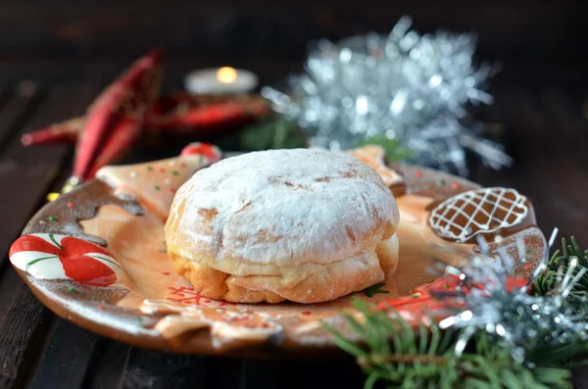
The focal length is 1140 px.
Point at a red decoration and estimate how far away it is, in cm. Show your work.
Pixel: (171, 119)
Endpoints: (23, 136), (268, 105)
Size in the image = sqrt((268 - 23)^2 + (136 - 105)^2) = 247 px
True size: about 13.0 cm
Depth = focal length * true size / size in the image = 1140 * 13.0 / 247 = 60.0 cm
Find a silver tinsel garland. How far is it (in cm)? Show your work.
Pixel: (393, 95)
Endpoints: (266, 87), (489, 103)
Size in the image = sqrt((489 - 266)^2 + (103 - 87)^2) = 224 px
True size: about 11.6 cm
Depth = focal length * true size / size in the image = 1140 * 11.6 / 224 = 59.0 cm
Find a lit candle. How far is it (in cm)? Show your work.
Pixel: (220, 80)
Endpoints: (185, 82), (257, 79)
Size in the image = sqrt((257 - 185)^2 + (82 - 79)^2) = 72 px
True size: about 4.3 cm
Depth = focal length * true size / size in the image = 1140 * 4.3 / 72 = 68.1 cm
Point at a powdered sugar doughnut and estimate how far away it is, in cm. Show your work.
Pixel: (283, 227)
Endpoints: (166, 233), (397, 221)
Size in the image = sqrt((397 - 166)^2 + (233 - 221)^2) = 231 px
True size: about 8.1 cm
Depth = focal length * true size / size in the image = 1140 * 8.1 / 231 = 40.0 cm
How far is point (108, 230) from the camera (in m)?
0.444
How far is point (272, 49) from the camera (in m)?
0.795
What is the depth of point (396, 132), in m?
0.585
